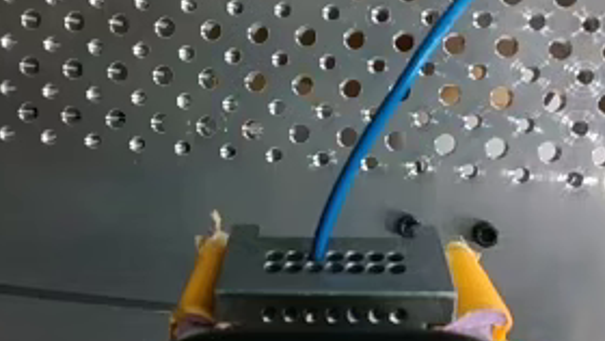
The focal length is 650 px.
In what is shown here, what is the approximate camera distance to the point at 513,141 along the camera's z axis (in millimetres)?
255

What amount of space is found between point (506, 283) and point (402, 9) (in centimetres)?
11.8

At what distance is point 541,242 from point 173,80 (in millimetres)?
165

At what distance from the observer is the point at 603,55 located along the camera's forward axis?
10.04 inches

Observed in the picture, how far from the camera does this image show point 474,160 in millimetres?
258

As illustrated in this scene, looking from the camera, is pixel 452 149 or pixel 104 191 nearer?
pixel 452 149

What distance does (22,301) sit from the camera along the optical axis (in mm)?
297

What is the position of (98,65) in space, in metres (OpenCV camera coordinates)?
(-0.087, -0.045, 0.283)

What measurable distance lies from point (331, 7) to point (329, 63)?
23 mm

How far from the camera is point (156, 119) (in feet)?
0.921

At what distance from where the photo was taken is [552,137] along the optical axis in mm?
253

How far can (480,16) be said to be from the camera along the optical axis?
0.256 m

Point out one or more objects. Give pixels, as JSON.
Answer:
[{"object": "thin blue cable", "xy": [400, 89]}, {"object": "dark grey rectangular connector", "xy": [335, 283]}]

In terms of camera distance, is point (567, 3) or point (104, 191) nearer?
point (567, 3)

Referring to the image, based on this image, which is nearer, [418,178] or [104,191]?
[418,178]

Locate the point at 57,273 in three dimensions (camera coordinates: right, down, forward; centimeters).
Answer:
(-10.8, 4.5, 29.3)

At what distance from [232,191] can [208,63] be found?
0.179 ft

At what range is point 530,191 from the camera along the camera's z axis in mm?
255
